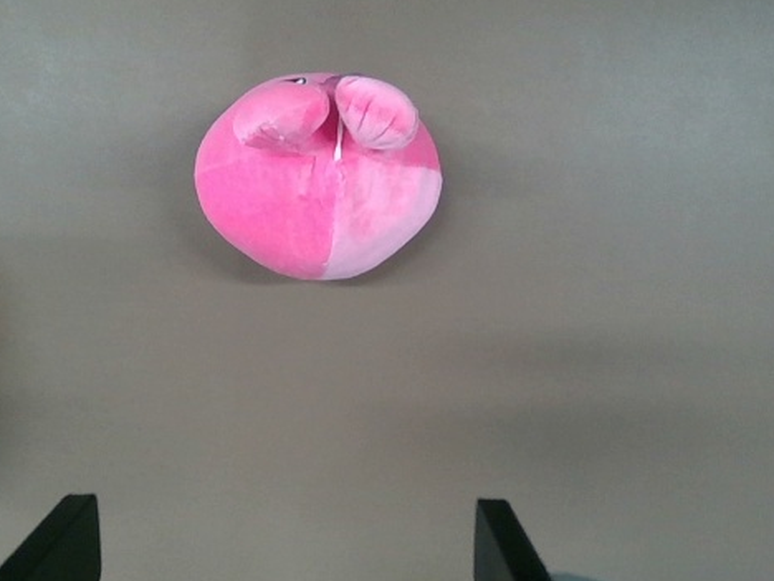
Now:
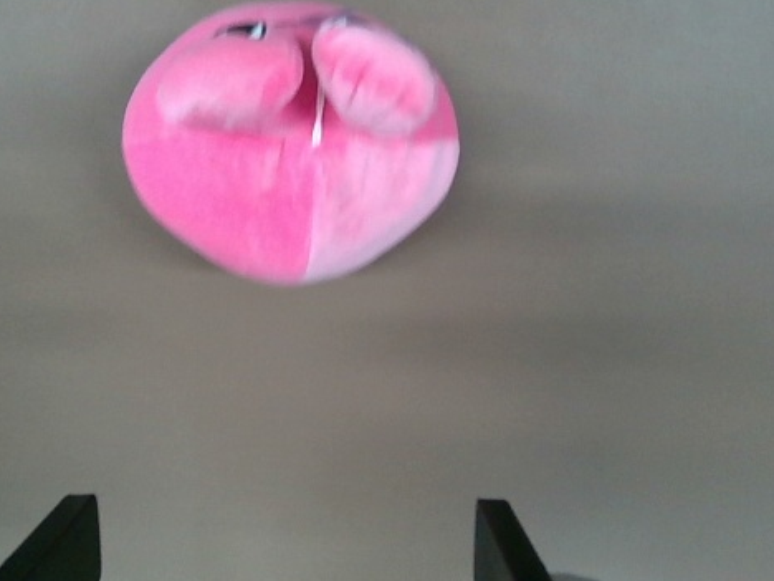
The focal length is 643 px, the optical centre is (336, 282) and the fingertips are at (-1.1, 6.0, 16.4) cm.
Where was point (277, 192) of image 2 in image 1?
[309, 195]
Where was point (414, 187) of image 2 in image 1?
[407, 198]
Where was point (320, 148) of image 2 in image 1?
[340, 162]
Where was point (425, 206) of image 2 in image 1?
[417, 216]
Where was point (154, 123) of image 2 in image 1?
[224, 151]
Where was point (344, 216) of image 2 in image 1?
[357, 213]
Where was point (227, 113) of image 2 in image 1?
[281, 131]
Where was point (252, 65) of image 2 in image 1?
[298, 99]
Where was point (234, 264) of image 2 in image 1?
[275, 255]
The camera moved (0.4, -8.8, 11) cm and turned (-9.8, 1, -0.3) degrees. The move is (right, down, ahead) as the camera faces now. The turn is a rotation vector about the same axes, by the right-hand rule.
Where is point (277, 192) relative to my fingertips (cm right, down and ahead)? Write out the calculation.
Same point in image 1: (309, 195)
Lens distortion: small
Without the rotation = (309, 195) rotated by (9.8, -1, 0.3) degrees = (297, 79)
Shift in y = 79 - 192 = -113 px
Pixels from centre = 79 - 282 = -203 px
Depth = (focal length * move down - pixels from centre * move ahead) / shift = (643 * (-8.8) - (-203) * 11) / (-113) = (-5658.4 - (-2233)) / (-113) = -3425.4 / (-113) = 30.3 cm
Right of the camera = (x - centre x) * depth / focal length = (277 - 336) * 30.3 / 643 = -2.8 cm
Down from the camera = (y - centre y) * depth / focal length = (192 - 282) * 30.3 / 643 = -4.2 cm
Offset = (right, down, depth) - fingertips = (-2.8, -4.2, 30.3) - (-1.1, 6.0, 16.4) = (-1.7, -10.2, 13.9) cm
Between the fingers? no
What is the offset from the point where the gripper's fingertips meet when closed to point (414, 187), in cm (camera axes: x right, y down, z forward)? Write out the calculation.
Same point in image 1: (407, 198)
Lens distortion: small
Without the rotation = (407, 198) rotated by (9.8, -1, 0.3) degrees = (399, 83)
Shift in y = 83 - 187 = -104 px
Pixels from centre = 83 - 282 = -199 px
Depth = (focal length * move down - pixels from centre * move ahead) / shift = (643 * (-8.8) - (-199) * 11) / (-104) = (-5658.4 - (-2189)) / (-104) = -3469.4 / (-104) = 33.4 cm
Right of the camera = (x - centre x) * depth / focal length = (414 - 336) * 33.4 / 643 = 4.1 cm
Down from the camera = (y - centre y) * depth / focal length = (187 - 282) * 33.4 / 643 = -4.9 cm
Offset = (right, down, depth) - fingertips = (4.1, -4.9, 33.4) - (-1.1, 6.0, 16.4) = (5.2, -10.9, 17.0) cm
Between the fingers? no
